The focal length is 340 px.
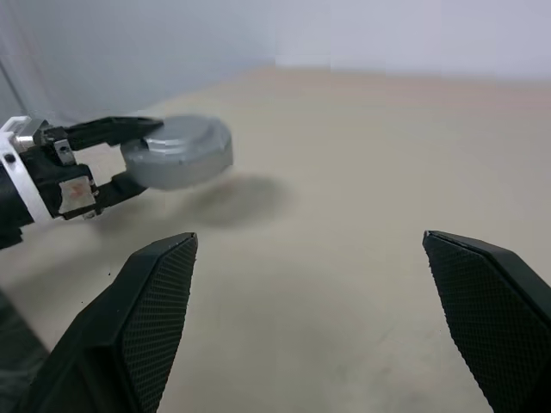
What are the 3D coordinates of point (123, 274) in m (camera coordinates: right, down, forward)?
(-0.031, 0.015, 0.072)

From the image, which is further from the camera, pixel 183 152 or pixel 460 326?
pixel 183 152

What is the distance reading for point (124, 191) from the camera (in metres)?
0.26

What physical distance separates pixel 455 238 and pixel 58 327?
0.24 metres

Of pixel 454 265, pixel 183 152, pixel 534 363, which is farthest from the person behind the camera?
pixel 183 152

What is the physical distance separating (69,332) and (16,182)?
0.633 ft

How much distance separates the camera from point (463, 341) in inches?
3.24

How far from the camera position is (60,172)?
0.720 feet

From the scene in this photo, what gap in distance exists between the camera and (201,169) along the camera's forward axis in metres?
0.25

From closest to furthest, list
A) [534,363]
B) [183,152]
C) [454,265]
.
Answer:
[534,363] → [454,265] → [183,152]

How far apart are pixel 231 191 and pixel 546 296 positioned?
0.29m

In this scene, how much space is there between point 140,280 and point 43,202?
19.3 cm

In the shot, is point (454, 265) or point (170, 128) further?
point (170, 128)

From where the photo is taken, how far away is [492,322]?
71mm

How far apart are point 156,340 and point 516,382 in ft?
0.23

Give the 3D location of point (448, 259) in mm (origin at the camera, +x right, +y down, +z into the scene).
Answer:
(47, 14, 89)

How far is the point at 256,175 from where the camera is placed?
358 millimetres

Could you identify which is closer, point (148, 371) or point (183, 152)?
point (148, 371)

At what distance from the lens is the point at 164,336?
0.244 feet

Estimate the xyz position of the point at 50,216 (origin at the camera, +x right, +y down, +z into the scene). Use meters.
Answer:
(-0.148, 0.007, 0.226)

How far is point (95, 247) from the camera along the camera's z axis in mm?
277

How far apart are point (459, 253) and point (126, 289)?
7.7cm

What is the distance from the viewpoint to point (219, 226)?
289mm
